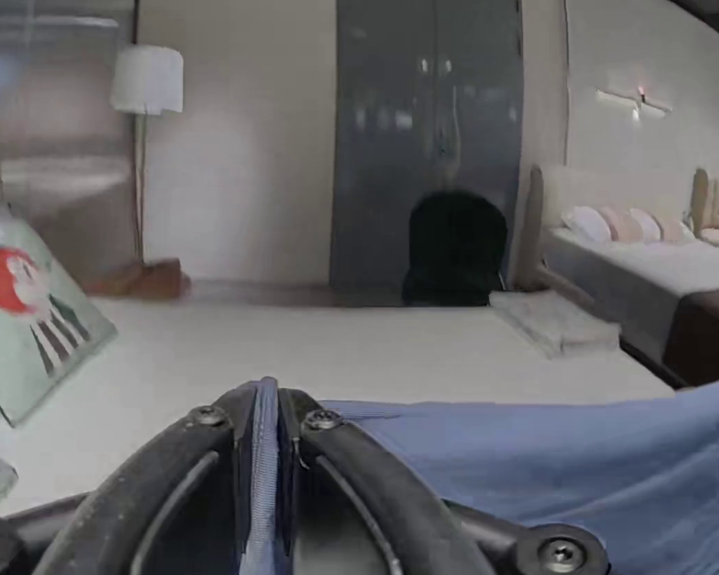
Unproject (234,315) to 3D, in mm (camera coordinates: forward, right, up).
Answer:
(1085, -354, -84)

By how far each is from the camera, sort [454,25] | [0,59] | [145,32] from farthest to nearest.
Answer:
[454,25] → [145,32] → [0,59]

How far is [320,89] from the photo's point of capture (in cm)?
232.7

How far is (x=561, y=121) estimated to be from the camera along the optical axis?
2.718 metres

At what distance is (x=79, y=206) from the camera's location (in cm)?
157.9

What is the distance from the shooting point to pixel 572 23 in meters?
2.439

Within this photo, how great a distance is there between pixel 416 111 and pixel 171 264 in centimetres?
189.2

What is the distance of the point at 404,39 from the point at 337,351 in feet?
7.519

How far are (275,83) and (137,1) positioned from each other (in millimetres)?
1184

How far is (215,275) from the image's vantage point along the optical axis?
8.654ft

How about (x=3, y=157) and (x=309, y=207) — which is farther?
(x=309, y=207)

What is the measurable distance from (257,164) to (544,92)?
7.387ft

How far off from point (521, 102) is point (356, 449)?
313.9cm

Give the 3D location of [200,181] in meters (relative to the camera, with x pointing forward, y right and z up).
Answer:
(2.387, -1.047, 0.697)

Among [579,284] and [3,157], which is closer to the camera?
[3,157]

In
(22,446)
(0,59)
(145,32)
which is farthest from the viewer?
(145,32)

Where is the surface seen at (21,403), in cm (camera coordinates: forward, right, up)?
(52.8, -60.8, -24.9)

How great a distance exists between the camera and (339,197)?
103.64 inches

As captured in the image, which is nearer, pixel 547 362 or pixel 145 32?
pixel 547 362

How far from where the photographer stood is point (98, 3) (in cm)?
140.2

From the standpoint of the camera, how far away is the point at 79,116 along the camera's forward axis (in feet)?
4.801

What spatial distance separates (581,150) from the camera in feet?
9.255

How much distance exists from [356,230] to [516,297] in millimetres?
1623
